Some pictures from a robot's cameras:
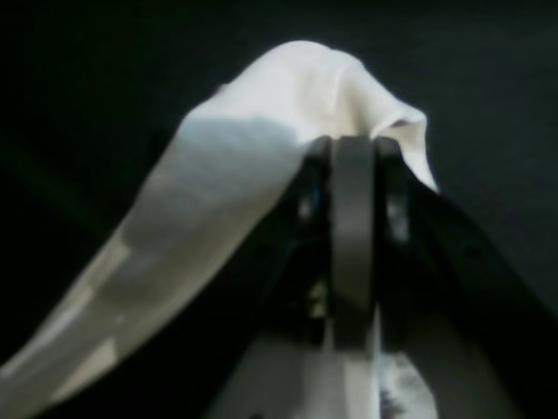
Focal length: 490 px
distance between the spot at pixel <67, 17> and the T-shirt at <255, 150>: 0.080m
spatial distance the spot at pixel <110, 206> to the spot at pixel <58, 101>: 0.038m
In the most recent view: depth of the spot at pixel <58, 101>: 0.176m
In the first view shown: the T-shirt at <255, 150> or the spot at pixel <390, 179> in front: the spot at pixel <390, 179>
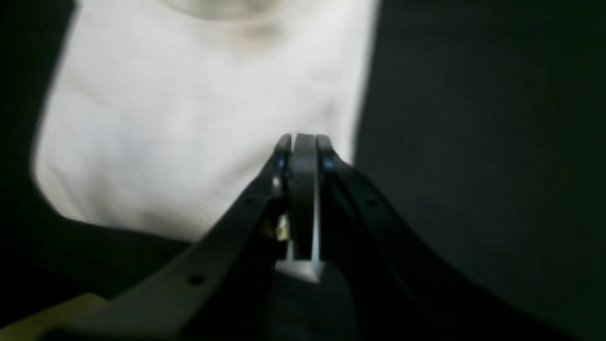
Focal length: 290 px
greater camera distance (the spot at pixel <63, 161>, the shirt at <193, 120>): the spot at pixel <63, 161>
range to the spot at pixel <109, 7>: 0.238m
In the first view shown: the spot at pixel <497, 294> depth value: 0.067m
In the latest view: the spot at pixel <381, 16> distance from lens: 0.185m
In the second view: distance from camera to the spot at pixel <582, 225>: 0.161m
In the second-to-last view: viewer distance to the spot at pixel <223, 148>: 0.150m
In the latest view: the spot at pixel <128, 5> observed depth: 0.232m
